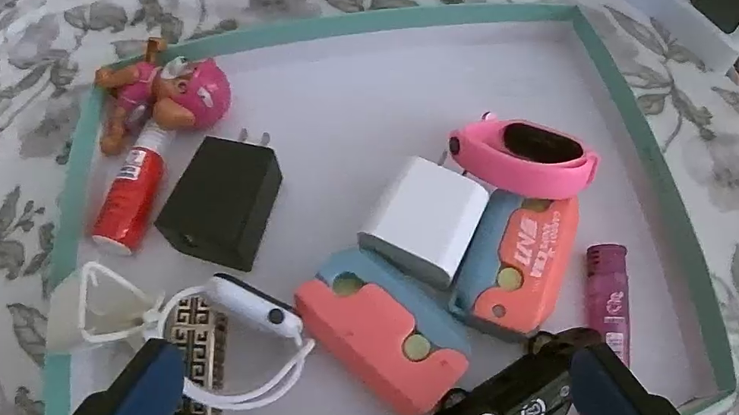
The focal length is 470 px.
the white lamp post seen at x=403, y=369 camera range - Not visible.
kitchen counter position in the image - Not visible.
teal-rimmed white tray in view - Yes.
